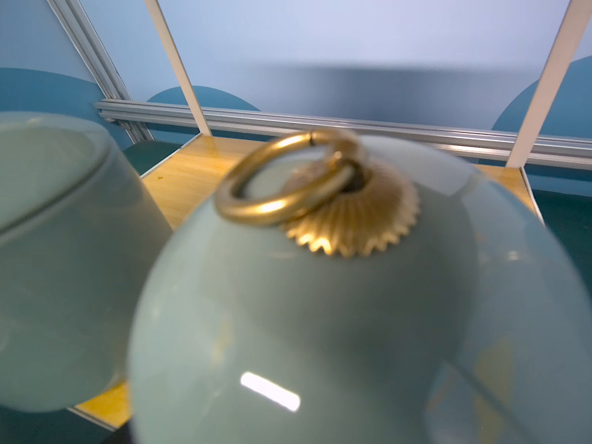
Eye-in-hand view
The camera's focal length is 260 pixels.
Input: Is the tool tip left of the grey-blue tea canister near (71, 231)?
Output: no
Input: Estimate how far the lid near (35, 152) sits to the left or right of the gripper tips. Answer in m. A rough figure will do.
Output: left 0.09 meters
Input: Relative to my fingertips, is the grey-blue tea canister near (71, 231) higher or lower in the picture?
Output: higher
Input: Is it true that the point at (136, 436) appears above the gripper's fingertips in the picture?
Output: no
